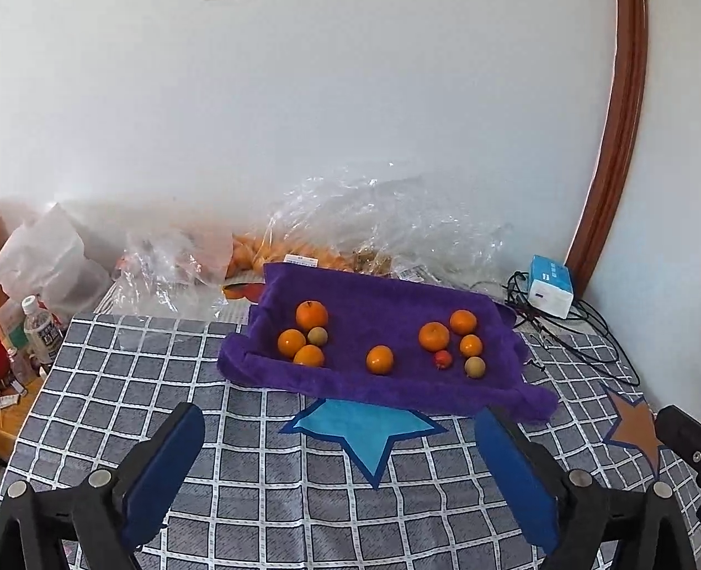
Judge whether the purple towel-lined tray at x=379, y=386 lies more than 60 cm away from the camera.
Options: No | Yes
No
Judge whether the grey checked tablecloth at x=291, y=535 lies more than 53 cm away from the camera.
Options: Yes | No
No
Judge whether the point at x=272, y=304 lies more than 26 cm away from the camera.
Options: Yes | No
Yes
